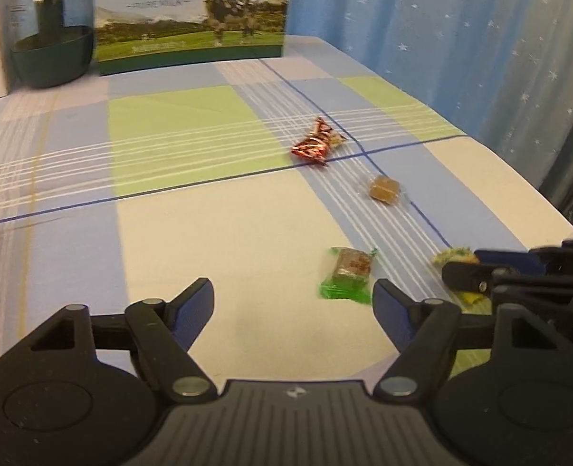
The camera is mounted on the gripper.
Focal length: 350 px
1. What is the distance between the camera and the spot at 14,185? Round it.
9 inches
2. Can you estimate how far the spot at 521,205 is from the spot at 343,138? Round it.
8 inches
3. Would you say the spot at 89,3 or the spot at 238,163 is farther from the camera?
the spot at 89,3
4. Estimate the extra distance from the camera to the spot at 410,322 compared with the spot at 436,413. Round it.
2 inches
